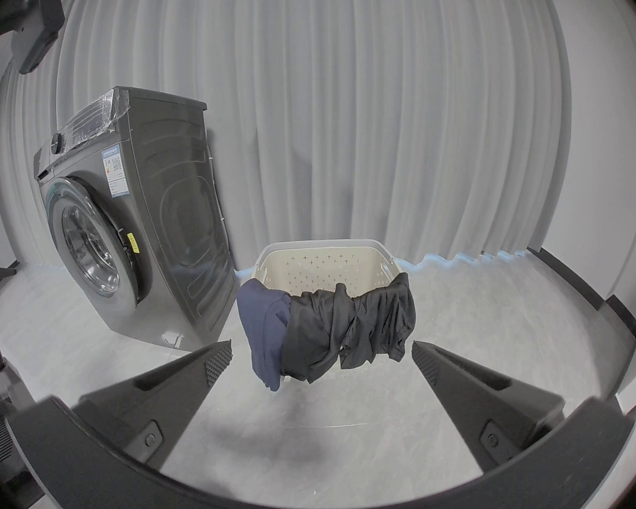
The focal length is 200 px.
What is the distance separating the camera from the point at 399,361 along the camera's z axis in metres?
0.448

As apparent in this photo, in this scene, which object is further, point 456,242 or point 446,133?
point 456,242

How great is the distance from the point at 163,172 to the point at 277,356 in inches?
21.09

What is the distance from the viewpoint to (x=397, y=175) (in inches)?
32.33

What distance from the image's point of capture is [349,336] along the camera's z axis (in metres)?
0.428

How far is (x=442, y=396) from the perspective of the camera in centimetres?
7.2

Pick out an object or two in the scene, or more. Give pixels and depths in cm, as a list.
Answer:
- cream laundry basket (323, 256): 66.0 cm
- black garment (345, 324): 42.5 cm
- navy blue garment (263, 324): 40.3 cm
- dark grey washing machine (157, 219): 39.9 cm

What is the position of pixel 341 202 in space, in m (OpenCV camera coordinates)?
(0.114, -0.248, 0.914)

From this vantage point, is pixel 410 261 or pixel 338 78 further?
pixel 410 261

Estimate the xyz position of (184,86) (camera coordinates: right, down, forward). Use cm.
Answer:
(-59.6, -73.8, 58.9)

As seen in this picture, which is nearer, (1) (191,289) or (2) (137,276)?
(2) (137,276)

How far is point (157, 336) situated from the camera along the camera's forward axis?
0.584m

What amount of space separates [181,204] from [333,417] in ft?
2.488

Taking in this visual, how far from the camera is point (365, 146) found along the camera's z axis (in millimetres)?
751

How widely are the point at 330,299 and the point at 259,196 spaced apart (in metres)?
0.680

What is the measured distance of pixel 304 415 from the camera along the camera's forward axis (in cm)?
48.1

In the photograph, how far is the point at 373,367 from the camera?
60.6cm

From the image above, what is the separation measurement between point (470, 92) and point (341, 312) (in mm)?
1116
